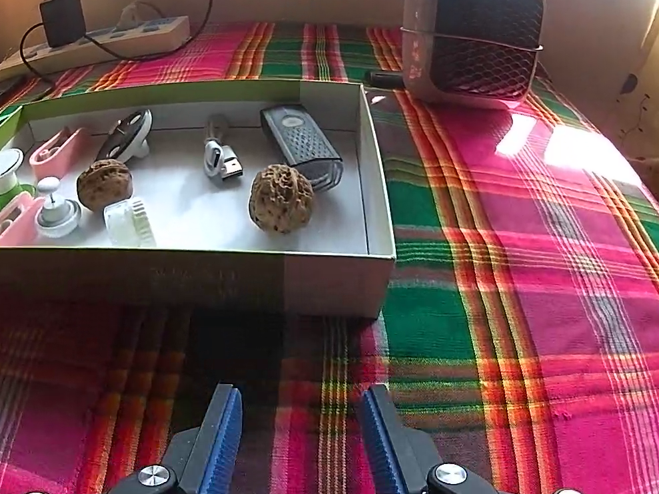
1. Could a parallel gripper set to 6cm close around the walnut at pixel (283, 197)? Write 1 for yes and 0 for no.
1
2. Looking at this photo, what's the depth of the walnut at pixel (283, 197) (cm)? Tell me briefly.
It's roughly 17.1cm from the lens.
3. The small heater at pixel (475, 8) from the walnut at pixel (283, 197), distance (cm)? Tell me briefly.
Straight line: 21.5cm.
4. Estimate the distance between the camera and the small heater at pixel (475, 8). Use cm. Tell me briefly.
Looks like 21.9cm.
